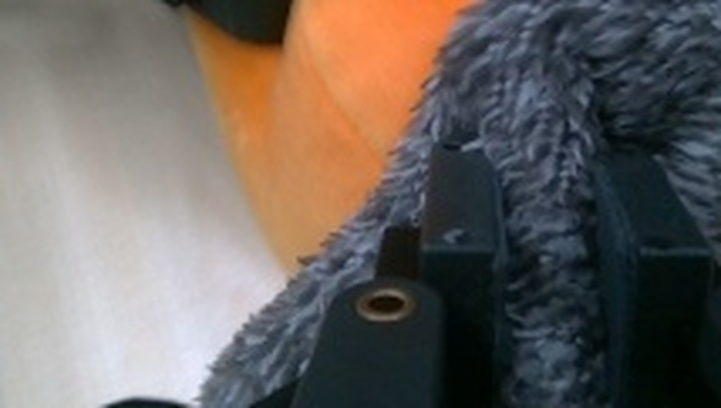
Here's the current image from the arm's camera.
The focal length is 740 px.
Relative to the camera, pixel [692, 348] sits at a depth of 2.7 inches.
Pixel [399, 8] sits 4.3 inches from the camera.
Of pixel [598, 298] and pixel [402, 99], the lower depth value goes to pixel [598, 298].
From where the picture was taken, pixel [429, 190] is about 3.3 inches away.
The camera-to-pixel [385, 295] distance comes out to 2.8 inches.
